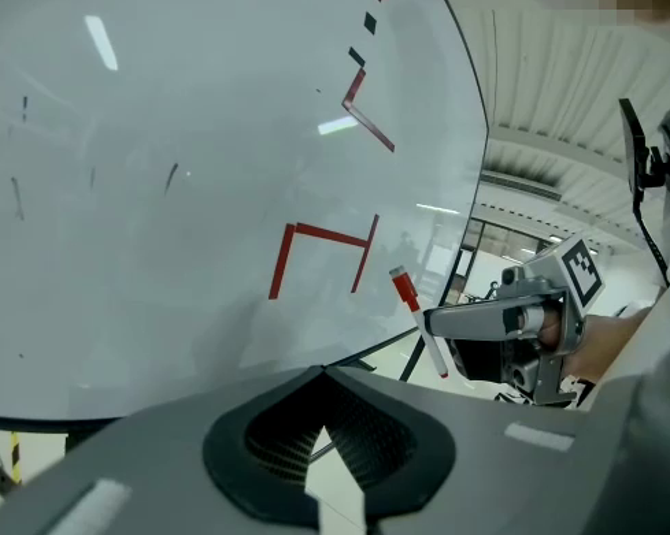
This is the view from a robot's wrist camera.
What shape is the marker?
Long, thin cylinder
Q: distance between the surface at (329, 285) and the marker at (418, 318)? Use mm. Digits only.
129
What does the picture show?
A gripper's view of a whiteboard with red strips on it, while another hand-held gripper on the right holds a red and white marker.
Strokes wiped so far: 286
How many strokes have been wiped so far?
286 strokes have been wiped so far.
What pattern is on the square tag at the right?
Black and white blocky squares
